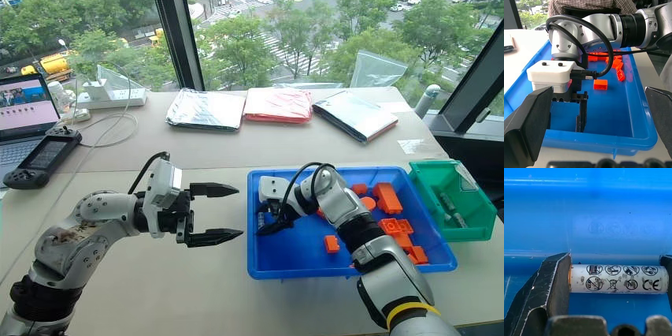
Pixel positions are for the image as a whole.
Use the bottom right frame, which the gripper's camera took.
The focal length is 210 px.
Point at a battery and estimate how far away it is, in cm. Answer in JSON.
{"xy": [619, 278], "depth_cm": 9.4}
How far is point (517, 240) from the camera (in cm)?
9.7
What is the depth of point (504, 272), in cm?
10.7
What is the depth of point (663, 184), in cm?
6.7
